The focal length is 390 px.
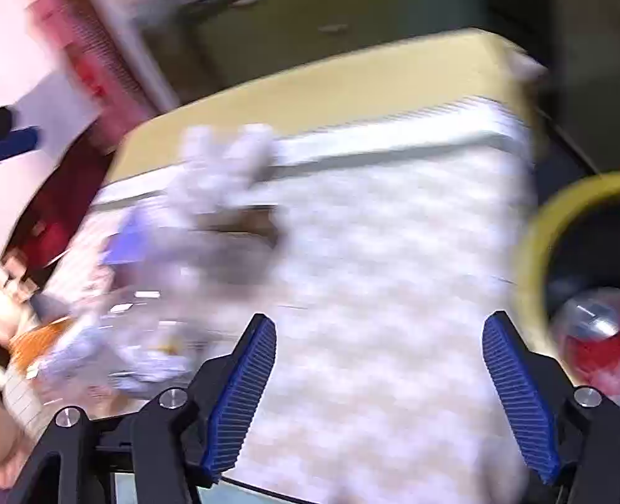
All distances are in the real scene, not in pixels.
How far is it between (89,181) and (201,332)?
1427mm

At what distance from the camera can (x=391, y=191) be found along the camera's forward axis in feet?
1.020

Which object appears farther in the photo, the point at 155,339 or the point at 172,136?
the point at 172,136

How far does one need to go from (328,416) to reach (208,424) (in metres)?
0.159

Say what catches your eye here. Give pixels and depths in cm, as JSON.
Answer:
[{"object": "red can", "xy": [610, 347], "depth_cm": 30.9}]

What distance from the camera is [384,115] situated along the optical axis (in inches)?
15.12

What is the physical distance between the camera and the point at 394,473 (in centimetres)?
18.0

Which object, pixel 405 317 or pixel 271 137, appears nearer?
pixel 405 317

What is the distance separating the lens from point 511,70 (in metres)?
0.389

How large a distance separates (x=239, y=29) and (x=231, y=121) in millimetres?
1434

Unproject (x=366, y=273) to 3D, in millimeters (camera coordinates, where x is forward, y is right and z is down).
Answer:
(271, 39, 16)

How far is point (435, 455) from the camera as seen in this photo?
0.576 ft

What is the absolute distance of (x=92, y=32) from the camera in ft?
3.597

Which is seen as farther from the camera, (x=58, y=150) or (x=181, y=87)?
(x=181, y=87)

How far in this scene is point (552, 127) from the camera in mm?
1148

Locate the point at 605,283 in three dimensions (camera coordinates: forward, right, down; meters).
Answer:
(0.325, 0.312, 0.040)

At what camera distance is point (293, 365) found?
0.251 m

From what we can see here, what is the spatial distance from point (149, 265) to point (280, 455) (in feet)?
0.615
